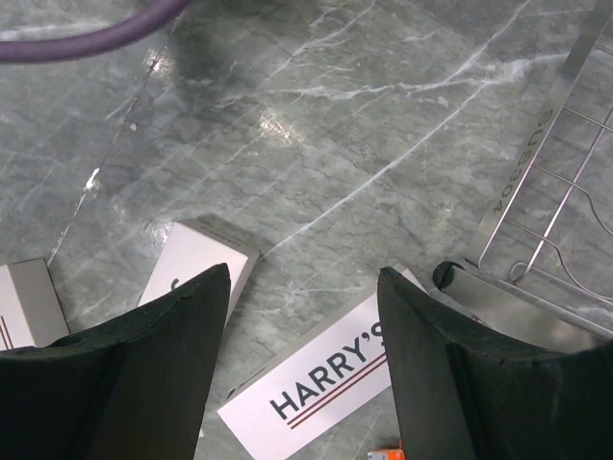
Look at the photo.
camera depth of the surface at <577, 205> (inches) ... 10.4
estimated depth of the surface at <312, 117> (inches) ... 10.9
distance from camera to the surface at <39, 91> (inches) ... 11.6
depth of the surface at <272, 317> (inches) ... 11.4
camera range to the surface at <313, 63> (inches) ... 10.7
